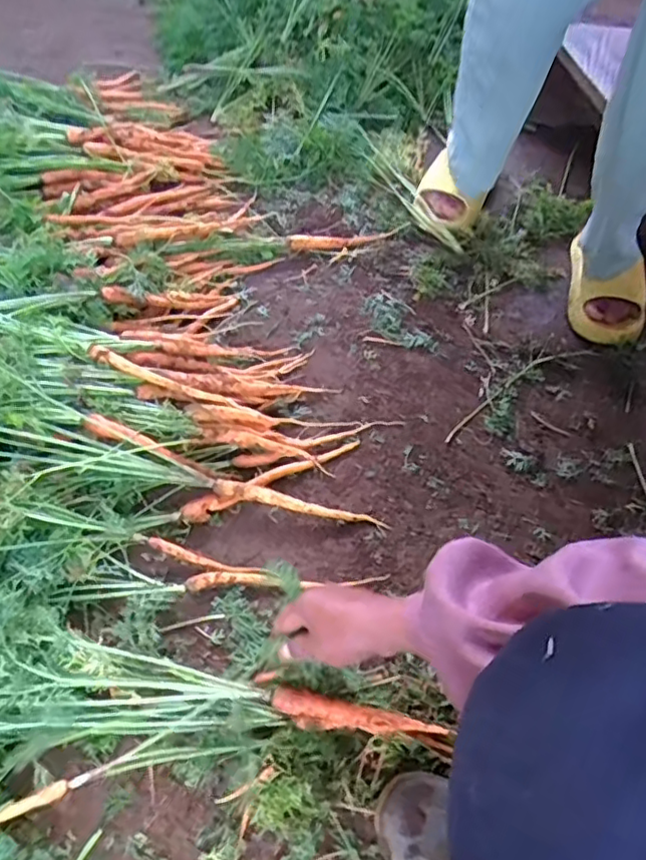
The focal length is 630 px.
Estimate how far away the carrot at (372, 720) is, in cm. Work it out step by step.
Endpoints: (271, 701), (449, 744)
Real size ≈ 16.8 cm
Size in the image = sqrt((449 - 271)^2 + (744 - 701)^2) = 183 px
Distance from the camera = focal length * real size / size in the image = 630 * 16.8 / 183 = 57.8 cm
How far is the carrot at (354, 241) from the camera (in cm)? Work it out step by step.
Endpoints: (287, 242), (398, 232)
Real size ≈ 18.1 cm
Size in the image = sqrt((398 - 287)^2 + (242 - 232)^2) = 111 px
Distance from the camera = focal length * real size / size in the image = 630 * 18.1 / 111 = 102.7 cm
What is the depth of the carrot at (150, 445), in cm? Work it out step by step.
Endpoints: (84, 419), (216, 476)
Real size ≈ 16.9 cm
Size in the image = sqrt((216 - 84)^2 + (476 - 419)^2) = 144 px
Distance from the camera = focal length * real size / size in the image = 630 * 16.9 / 144 = 73.9 cm
